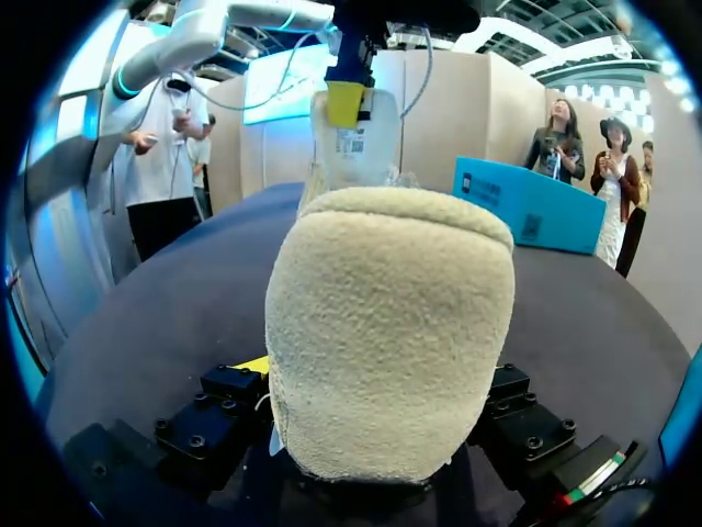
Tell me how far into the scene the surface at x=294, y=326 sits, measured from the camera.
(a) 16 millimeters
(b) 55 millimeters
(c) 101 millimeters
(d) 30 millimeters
b
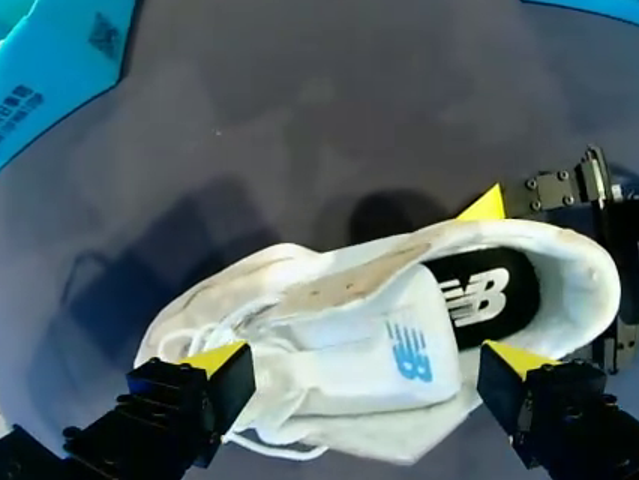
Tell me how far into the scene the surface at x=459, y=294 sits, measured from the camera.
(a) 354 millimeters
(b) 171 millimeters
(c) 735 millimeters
b
